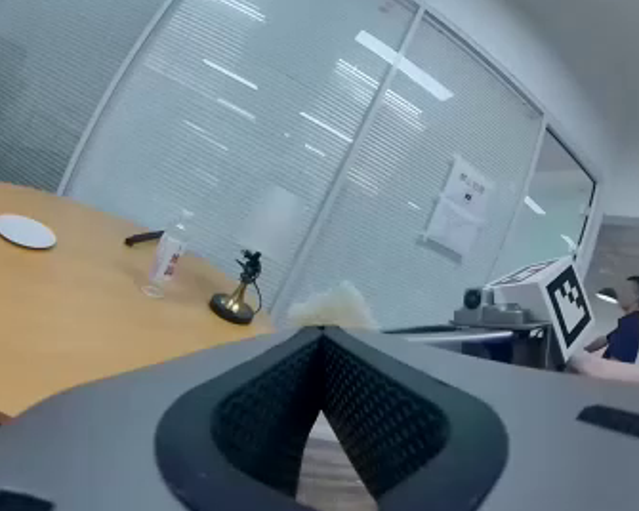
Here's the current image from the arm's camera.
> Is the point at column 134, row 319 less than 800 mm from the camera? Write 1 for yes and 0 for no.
1
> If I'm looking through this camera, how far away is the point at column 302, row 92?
Maybe 112.6 cm.
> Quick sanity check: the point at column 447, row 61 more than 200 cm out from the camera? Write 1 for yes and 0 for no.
0
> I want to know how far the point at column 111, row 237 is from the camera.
About 80.5 cm from the camera.
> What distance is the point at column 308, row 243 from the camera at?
I'd say 128.7 cm.
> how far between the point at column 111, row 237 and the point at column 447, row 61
Best guess: 174.1 cm.
